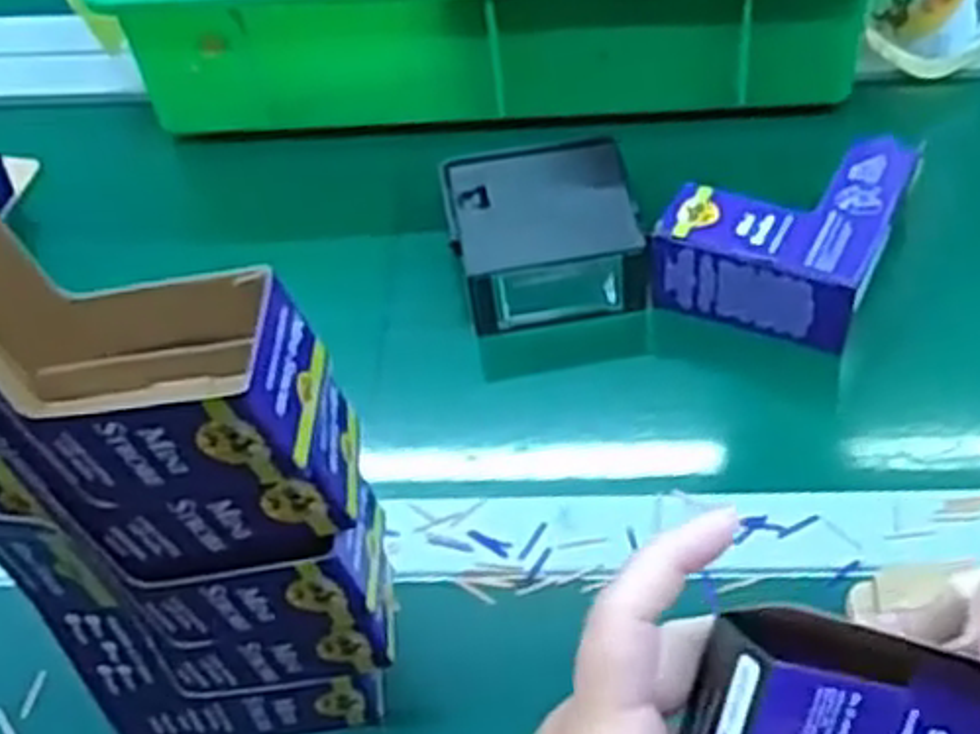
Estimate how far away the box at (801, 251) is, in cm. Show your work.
Opposite edges: (649, 244), (889, 244)
True span ≈ 11.6 cm
Apparent span = 889 - 649 = 240 px
Focal length ≈ 1260 px
Depth = focal length * true span / apparent span = 1260 * 11.6 / 240 = 60.9 cm
